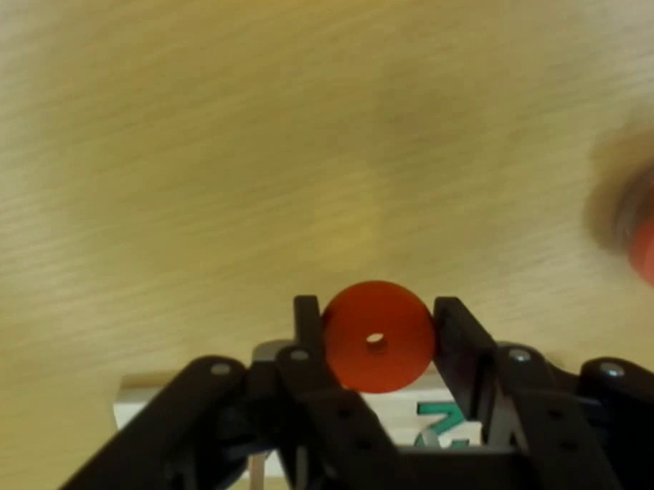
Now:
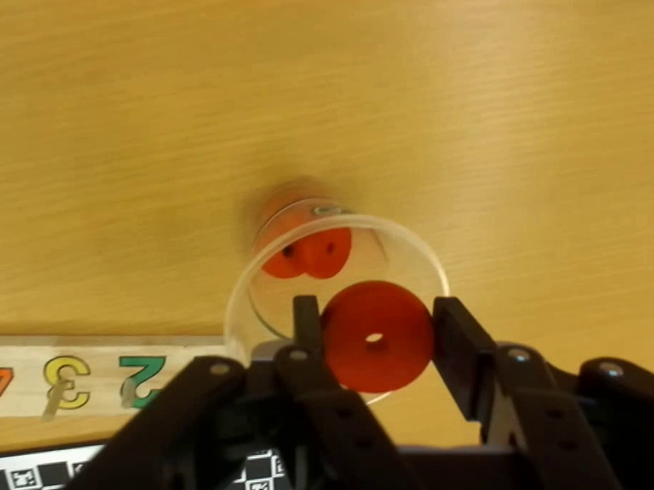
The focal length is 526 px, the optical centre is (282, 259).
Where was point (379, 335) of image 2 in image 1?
moved
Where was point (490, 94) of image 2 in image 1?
out of view
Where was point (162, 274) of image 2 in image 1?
[474, 295]
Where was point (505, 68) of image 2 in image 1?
out of view
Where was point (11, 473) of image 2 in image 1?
out of view
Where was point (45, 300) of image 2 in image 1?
hidden
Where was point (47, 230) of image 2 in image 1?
[332, 250]
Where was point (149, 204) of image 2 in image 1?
[469, 203]
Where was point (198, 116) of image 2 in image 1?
[559, 66]
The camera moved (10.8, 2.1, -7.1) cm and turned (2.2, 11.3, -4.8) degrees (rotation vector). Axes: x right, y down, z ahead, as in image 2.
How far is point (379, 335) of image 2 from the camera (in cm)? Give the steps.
In image 1: it moved, so can't triangulate
Depth by eye ≈ 16.2 cm
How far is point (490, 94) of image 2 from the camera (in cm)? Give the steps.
In image 1: out of view, so can't triangulate
Depth by eye ≈ 29.0 cm
